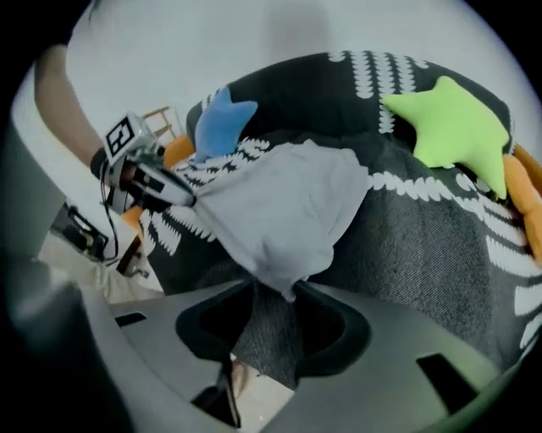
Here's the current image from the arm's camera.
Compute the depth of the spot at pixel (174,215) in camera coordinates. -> 278 millimeters.
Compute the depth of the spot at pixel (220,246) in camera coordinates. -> 176 millimeters.
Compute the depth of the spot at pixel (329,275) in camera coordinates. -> 120 millimeters.
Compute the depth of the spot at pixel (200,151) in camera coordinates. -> 441 millimeters.
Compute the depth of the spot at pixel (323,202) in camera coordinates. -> 140 millimeters.
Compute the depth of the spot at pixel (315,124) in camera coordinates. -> 357 millimeters.
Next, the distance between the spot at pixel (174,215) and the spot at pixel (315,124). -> 500 millimeters.
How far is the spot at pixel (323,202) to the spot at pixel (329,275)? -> 80 millimeters.
